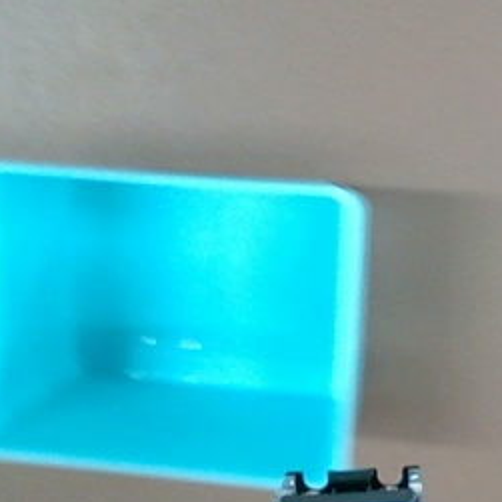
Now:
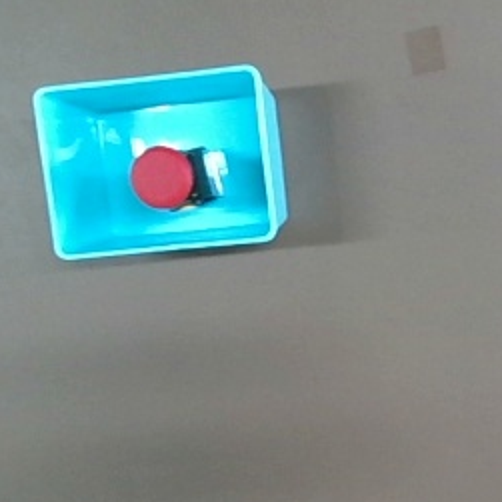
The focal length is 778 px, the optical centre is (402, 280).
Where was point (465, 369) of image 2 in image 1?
out of view
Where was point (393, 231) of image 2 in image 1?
out of view
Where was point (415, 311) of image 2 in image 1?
out of view
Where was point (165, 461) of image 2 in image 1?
out of view
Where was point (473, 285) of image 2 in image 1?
out of view
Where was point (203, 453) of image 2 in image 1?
out of view
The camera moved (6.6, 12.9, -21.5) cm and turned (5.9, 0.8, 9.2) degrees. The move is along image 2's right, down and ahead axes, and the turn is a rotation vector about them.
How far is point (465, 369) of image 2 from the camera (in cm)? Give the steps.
Match in image 1: out of view, so can't triangulate
Depth ≈ 55.6 cm
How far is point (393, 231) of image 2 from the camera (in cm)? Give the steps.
Match in image 1: out of view, so can't triangulate
Depth ≈ 54.7 cm
